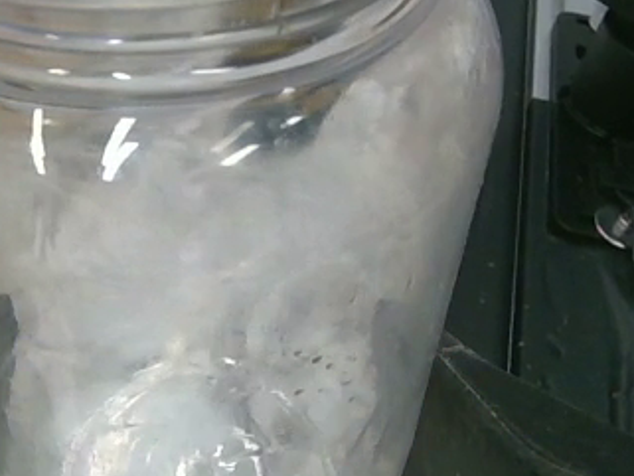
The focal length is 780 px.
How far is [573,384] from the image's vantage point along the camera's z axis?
0.355 metres

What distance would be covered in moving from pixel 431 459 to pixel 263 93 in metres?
0.074

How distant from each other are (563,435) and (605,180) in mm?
369

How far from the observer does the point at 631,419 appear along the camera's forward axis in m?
0.347

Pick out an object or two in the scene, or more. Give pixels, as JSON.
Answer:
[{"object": "wide clear jar", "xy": [164, 293]}]

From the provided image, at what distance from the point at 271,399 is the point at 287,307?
0.014m

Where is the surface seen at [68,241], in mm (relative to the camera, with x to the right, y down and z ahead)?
(-19, 0, 58)

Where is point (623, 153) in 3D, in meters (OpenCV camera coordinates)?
(0.166, -0.047, 0.442)

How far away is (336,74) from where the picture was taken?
0.061 metres

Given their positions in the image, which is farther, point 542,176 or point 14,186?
point 542,176

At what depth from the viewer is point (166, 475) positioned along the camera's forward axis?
8.2 cm

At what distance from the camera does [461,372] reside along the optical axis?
0.353ft

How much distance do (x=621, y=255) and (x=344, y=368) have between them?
0.358m

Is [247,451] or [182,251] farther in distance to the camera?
[247,451]

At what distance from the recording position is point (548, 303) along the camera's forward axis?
382 millimetres

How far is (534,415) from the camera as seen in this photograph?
0.306 ft

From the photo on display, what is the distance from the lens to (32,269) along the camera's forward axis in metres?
0.060
